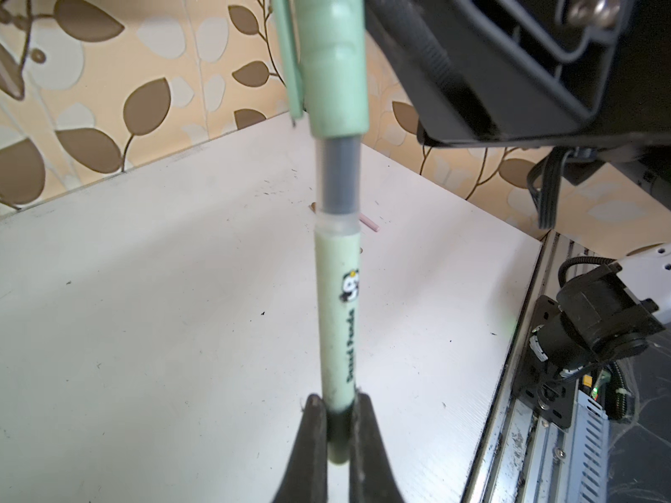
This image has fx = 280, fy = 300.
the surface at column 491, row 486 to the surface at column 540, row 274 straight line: 36.0 centimetres
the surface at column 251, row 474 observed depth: 27.9 centimetres
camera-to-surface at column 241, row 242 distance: 46.4 centimetres
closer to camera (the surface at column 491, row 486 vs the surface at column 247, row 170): The surface at column 491, row 486
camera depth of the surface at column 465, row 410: 34.4 centimetres
